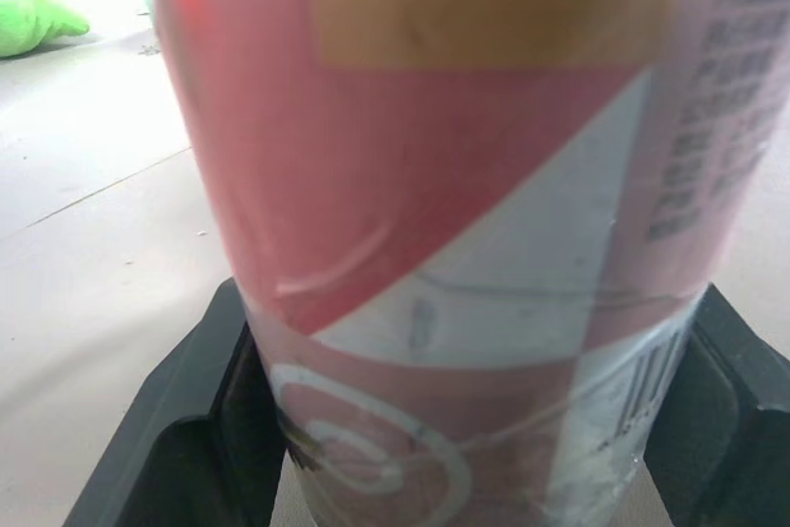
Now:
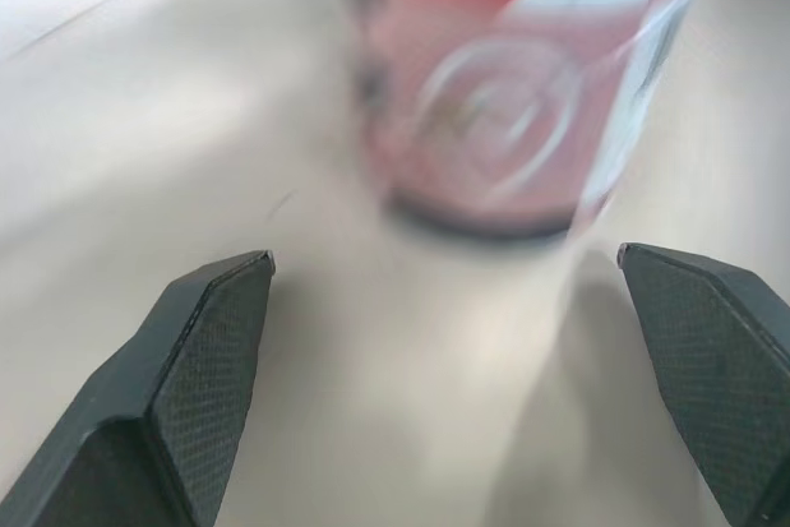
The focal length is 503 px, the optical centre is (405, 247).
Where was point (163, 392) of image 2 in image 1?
on the gripper
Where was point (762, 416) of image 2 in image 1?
on the gripper
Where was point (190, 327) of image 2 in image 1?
on the gripper
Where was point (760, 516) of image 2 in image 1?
on the gripper
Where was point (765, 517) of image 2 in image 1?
on the gripper
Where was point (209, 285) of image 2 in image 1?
on the gripper
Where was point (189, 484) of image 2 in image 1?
on the gripper
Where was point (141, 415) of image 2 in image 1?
on the gripper
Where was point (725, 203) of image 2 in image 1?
out of view
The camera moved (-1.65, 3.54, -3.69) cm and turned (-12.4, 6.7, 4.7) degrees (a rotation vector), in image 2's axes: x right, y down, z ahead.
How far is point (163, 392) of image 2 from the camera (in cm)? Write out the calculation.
In image 1: it moves with the camera, so can't triangulate
Estimated depth ≈ 5.8 cm
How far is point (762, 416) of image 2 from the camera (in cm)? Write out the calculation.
In image 1: it moves with the camera, so can't triangulate
Estimated depth ≈ 6.2 cm
